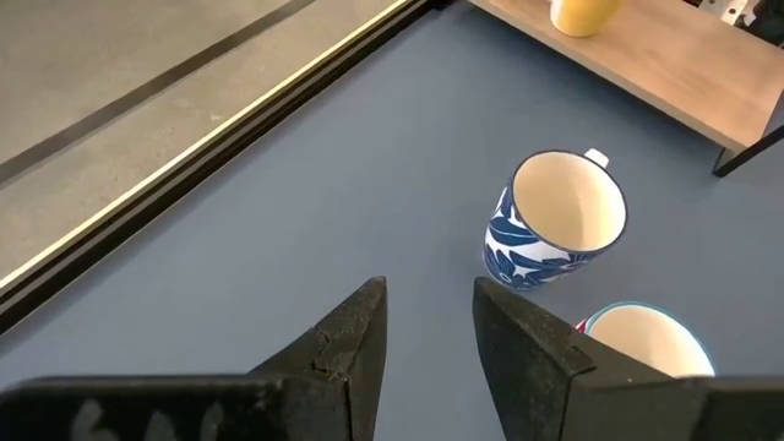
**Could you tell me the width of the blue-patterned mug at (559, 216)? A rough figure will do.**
The blue-patterned mug at (559, 216): about 10 centimeters.

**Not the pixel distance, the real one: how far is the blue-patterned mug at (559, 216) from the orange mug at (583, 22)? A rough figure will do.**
I get 27 centimeters.

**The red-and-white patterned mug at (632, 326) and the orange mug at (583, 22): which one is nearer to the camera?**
The red-and-white patterned mug is closer to the camera.

